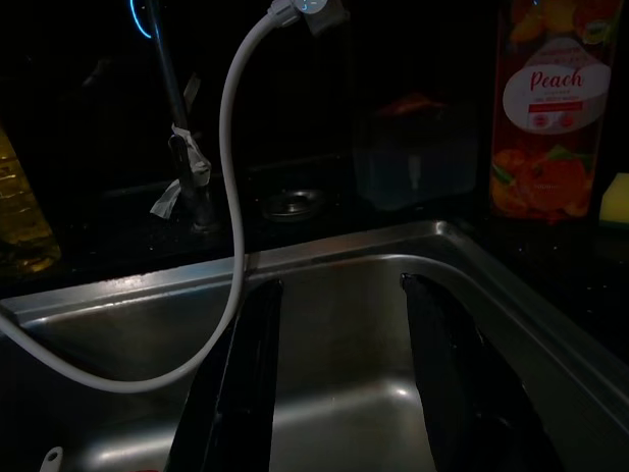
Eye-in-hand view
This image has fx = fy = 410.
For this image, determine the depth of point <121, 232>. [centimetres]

I'd say 50.4 centimetres.

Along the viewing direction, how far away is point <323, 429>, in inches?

Maybe 18.6 inches.

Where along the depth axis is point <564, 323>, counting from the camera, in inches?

Point <564, 323> sits about 11.3 inches away.

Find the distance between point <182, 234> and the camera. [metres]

It's 0.484 metres away.

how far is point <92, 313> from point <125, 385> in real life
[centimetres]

Straight line: 8.1 centimetres.

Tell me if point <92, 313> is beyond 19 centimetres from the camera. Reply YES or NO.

YES

